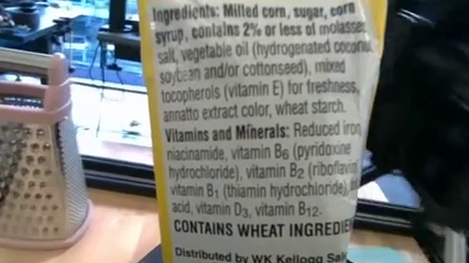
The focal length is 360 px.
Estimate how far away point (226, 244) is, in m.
0.06
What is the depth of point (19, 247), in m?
0.47
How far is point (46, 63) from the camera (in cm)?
39.4
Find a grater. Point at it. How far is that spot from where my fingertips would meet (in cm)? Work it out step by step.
Where the fingertips would meet: at (235, 243), depth ≈ 11.0 cm
Grater: at (22, 154), depth ≈ 42.1 cm
Ahead = object depth - fingertip depth = 42.1 - 11.0 = 31.1 cm
Right of the fingertips ≈ -22.4 cm
Down from the fingertips ≈ -5.0 cm
Straight-line distance = √(ahead² + right² + down²) = √(31.1² + (-22.4)² + (-5.0)²) = 38.7 cm
